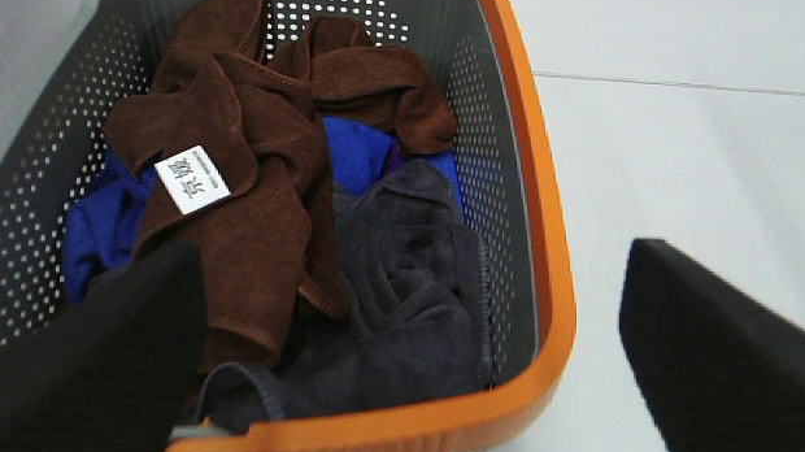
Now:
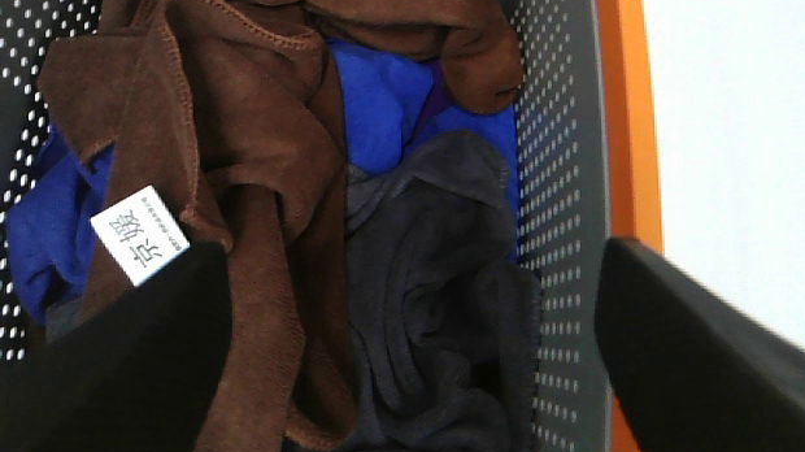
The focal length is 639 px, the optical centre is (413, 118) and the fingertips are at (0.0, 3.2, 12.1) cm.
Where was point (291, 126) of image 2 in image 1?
[296, 124]
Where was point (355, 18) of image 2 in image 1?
[332, 98]
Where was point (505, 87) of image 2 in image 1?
[444, 134]
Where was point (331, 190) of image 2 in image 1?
[322, 179]
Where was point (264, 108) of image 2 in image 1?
[276, 114]
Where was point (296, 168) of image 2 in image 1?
[300, 143]
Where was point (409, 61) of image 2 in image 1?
[374, 130]
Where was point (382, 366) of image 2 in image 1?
[366, 291]
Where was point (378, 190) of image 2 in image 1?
[355, 200]
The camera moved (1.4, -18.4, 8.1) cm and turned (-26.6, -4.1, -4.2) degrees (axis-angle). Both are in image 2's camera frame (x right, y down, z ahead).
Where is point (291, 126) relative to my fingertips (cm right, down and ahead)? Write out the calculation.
In image 1: (296, 124)
Lens distortion: small
Corrected for the turn = (296, 124) rotated by (26.6, 4.1, 4.2) degrees = (344, -201)
Disparity in y = -201 - 126 = -327 px
Pixels from centre = -201 - 118 = -319 px
Depth = (focal length * move down - pixels from centre * move ahead) / disparity = (639 * (-18.4) - (-319) * 8.1) / (-327) = (-11757.6 - (-2583.9)) / (-327) = -9173.7 / (-327) = 28.1 cm
Right of the camera = (x - centre x) * depth / focal length = (291 - 413) * 28.1 / 639 = -5.4 cm
Down from the camera = (y - centre y) * depth / focal length = (126 - 118) * 28.1 / 639 = 0.4 cm
Offset = (right, down, depth) - fingertips = (-5.4, 0.4, 28.1) - (0.0, 3.2, 12.1) = (-5.4, -2.8, 16.0) cm
Is that point where the fingertips would close? no
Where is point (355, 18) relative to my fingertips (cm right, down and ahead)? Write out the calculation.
In image 1: (332, 98)
Lens distortion: small
Corrected for the turn = (332, 98) rotated by (26.6, 4.1, 4.2) degrees = (385, -231)
Disparity in y = -231 - 18 = -249 px
Pixels from centre = -231 - 118 = -349 px
Depth = (focal length * move down - pixels from centre * move ahead) / disparity = (639 * (-18.4) - (-349) * 8.1) / (-249) = (-11757.6 - (-2826.9)) / (-249) = -8930.7 / (-249) = 35.9 cm
Right of the camera = (x - centre x) * depth / focal length = (355 - 413) * 35.9 / 639 = -3.3 cm
Down from the camera = (y - centre y) * depth / focal length = (18 - 118) * 35.9 / 639 = -5.6 cm
Offset = (right, down, depth) - fingertips = (-3.3, -5.6, 35.9) - (0.0, 3.2, 12.1) = (-3.3, -8.8, 23.8) cm
Is that point where the fingertips would close? no
